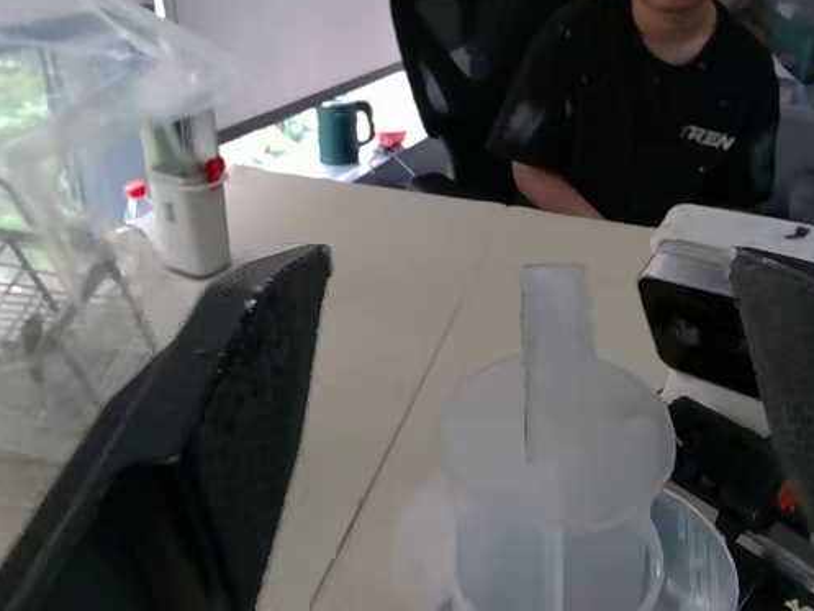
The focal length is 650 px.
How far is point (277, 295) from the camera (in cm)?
8.1
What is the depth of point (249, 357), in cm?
7.0
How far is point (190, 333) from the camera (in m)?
0.070
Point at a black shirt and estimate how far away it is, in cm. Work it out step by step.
Pixel: (647, 135)
Endpoints: (517, 80), (775, 135)
Span in the image = sqrt((775 - 517)^2 + (135 - 80)^2) = 264 px
True span ≈ 44.2 cm
Distance = focal length * true span / span in the image = 650 * 44.2 / 264 = 108.8 cm
